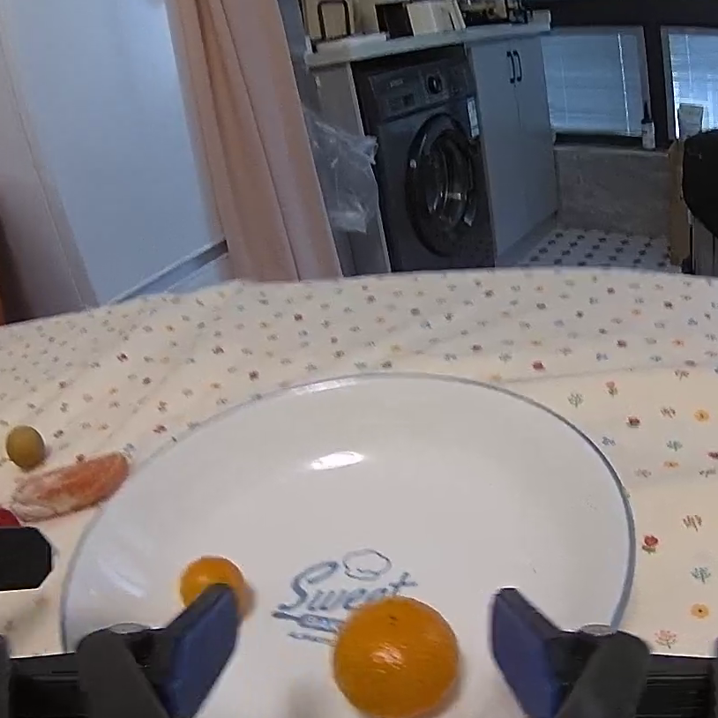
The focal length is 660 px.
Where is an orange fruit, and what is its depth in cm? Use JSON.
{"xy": [398, 653], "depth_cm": 18.2}
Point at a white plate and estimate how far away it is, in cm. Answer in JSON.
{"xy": [437, 489], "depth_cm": 27.4}
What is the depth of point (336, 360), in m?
0.41
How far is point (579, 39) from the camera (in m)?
2.21
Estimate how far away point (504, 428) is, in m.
0.27
